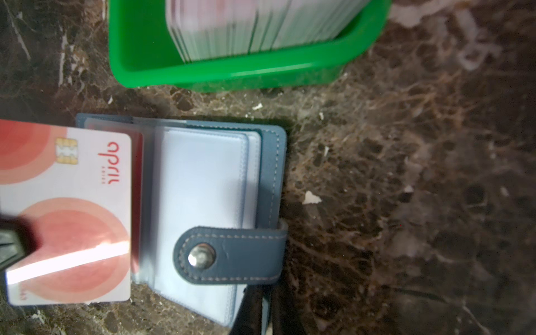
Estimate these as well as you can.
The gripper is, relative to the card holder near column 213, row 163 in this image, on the right.
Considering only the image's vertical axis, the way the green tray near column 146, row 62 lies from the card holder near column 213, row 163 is up.
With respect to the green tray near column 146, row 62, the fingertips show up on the right side of the frame.
